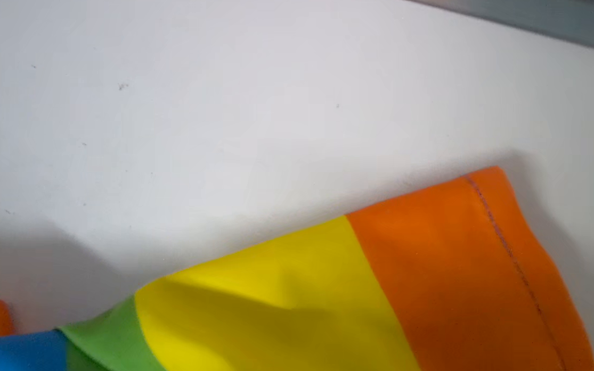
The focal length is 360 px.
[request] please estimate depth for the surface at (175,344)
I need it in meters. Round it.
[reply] 0.10 m.
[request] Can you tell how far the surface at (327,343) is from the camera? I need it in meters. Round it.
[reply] 0.09 m.
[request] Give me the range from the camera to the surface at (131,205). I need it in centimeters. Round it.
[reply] 17 cm.
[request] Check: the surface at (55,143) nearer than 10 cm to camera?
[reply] No.
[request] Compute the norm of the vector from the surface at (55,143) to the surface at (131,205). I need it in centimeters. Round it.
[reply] 6 cm.
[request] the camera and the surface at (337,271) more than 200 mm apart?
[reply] No.
